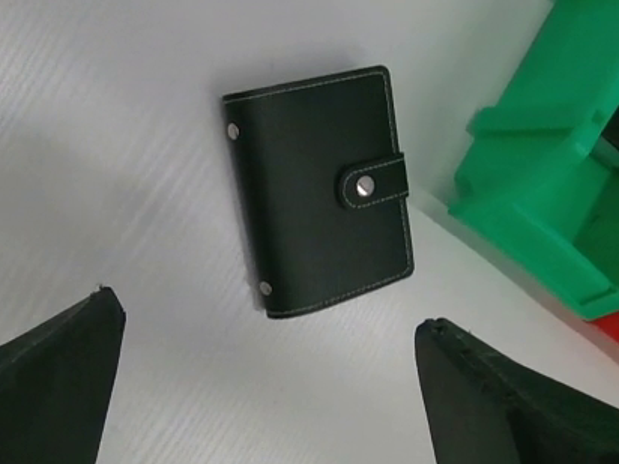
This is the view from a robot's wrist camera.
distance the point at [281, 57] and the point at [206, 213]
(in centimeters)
7.8

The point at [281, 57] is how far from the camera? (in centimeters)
26.9

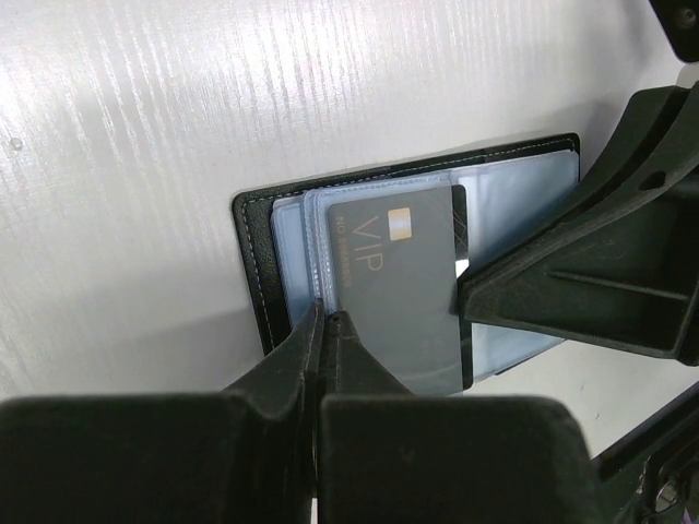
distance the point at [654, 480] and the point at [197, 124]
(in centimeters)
41.0

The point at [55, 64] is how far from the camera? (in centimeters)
10.7

